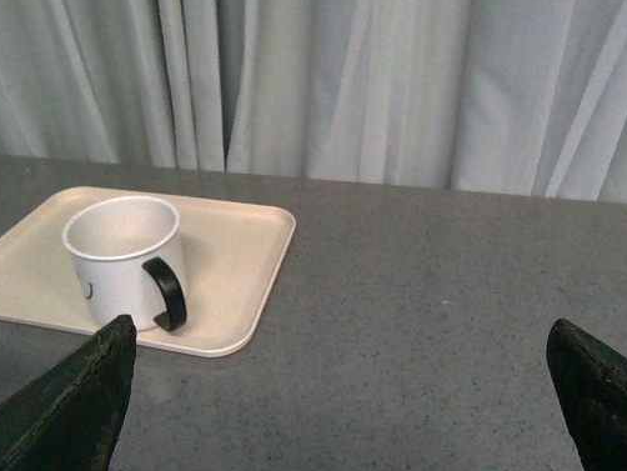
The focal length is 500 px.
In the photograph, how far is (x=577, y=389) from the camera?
0.298 ft

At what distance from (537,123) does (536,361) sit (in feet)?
0.927

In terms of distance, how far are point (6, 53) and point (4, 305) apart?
383mm

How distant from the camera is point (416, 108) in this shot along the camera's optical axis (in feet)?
1.978

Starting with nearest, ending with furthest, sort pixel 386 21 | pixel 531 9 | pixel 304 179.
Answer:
pixel 531 9 → pixel 386 21 → pixel 304 179

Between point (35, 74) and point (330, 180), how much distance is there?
17.07 inches

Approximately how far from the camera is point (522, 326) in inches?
17.25

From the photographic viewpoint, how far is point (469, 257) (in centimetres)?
52.4

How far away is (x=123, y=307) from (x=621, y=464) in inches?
15.52

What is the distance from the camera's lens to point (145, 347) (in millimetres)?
412

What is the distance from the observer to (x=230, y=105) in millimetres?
641

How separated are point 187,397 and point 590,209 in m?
0.516

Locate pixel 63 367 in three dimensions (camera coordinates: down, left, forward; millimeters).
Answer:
(21, 41, 80)

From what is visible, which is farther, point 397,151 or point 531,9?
point 397,151

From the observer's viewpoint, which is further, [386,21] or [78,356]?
[386,21]

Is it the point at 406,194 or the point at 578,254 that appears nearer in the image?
the point at 578,254

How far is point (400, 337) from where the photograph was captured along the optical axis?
16.72 inches

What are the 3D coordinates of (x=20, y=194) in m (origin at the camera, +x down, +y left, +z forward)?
(-0.054, 0.385, 0.640)

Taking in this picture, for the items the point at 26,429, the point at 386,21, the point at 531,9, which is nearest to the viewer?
the point at 26,429

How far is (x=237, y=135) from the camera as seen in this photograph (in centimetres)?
64.7

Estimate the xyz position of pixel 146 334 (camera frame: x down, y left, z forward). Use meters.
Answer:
(0.085, 0.143, 0.426)

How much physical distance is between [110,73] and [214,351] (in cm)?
44.3

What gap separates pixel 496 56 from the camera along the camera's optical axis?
1.726 feet
